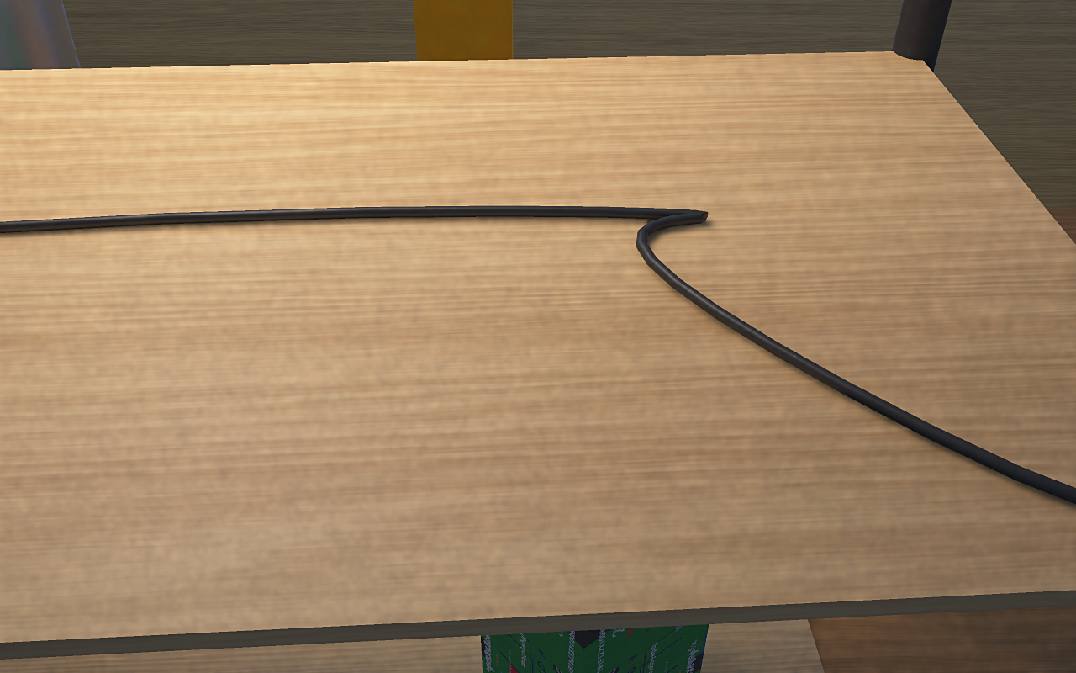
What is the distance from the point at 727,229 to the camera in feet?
0.958

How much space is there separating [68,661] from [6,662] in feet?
0.102

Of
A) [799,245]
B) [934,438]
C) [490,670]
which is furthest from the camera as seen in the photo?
[490,670]

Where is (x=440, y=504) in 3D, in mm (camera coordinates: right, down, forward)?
(-20, 34, 212)

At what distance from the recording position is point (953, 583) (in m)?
0.197

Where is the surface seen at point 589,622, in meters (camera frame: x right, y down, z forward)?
(0.010, 0.053, 0.193)

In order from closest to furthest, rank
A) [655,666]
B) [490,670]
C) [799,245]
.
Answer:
[799,245] → [655,666] → [490,670]

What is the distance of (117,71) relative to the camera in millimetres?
369

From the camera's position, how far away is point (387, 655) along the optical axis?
20.70 inches

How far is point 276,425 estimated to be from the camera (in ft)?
0.753

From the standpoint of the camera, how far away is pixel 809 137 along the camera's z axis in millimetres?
334

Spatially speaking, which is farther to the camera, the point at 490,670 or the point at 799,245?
the point at 490,670

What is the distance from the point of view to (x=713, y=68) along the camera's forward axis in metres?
0.374

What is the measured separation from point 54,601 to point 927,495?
0.565ft

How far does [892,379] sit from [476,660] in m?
0.340

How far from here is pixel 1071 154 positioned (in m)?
2.457

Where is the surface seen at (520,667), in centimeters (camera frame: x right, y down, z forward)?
(-0.7, 14.4, 45.2)

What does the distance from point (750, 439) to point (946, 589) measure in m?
0.050

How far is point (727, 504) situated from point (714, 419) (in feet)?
0.082

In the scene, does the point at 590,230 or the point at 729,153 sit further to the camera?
the point at 729,153

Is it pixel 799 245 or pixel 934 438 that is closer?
pixel 934 438

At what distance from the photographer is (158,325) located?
0.257 m

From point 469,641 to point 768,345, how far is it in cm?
33.6
